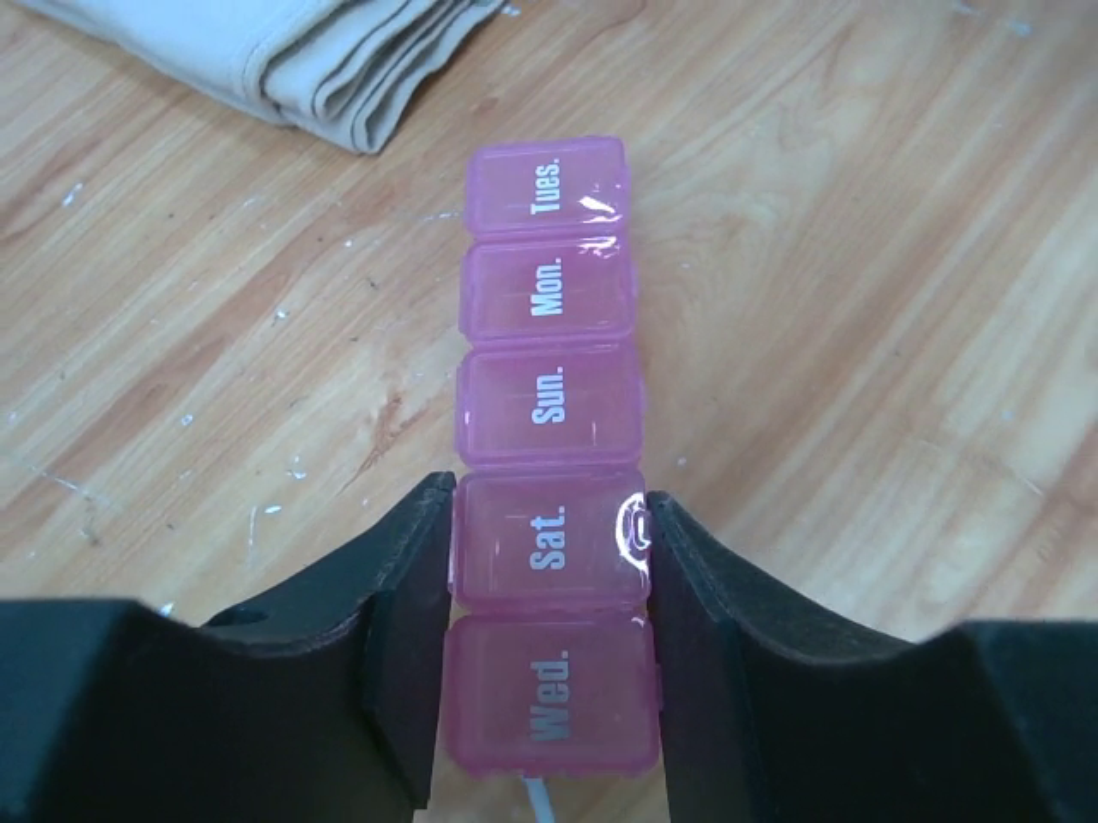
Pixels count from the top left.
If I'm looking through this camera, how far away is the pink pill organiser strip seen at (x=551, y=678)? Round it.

approximately 12 centimeters

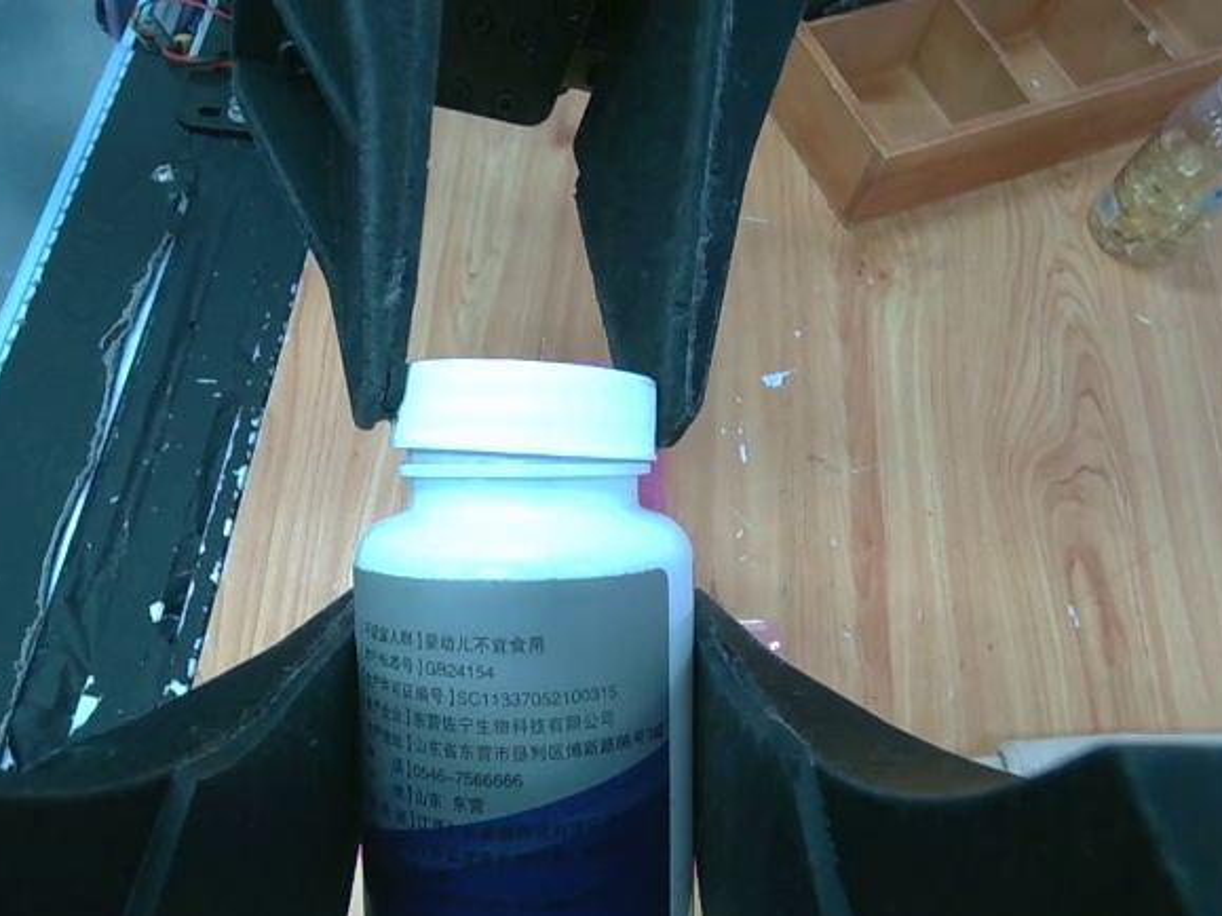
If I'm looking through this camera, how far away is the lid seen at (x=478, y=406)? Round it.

approximately 10 centimeters

